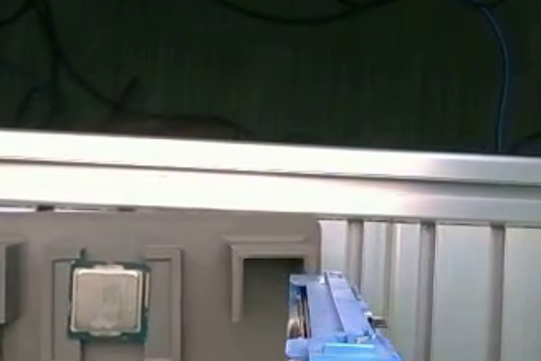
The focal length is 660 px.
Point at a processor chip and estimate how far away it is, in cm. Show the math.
Position in the image: (108, 290)
Opposite edges: (107, 338), (110, 263)
Apparent span = sqrt((110 - 107)^2 + (338 - 263)^2) = 75 px
Actual span ≈ 3.5 cm
Depth = focal length * actual span / apparent span = 660 * 3.5 / 75 = 30.8 cm
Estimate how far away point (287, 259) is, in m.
0.325
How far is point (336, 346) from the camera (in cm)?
14.3
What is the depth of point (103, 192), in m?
0.328
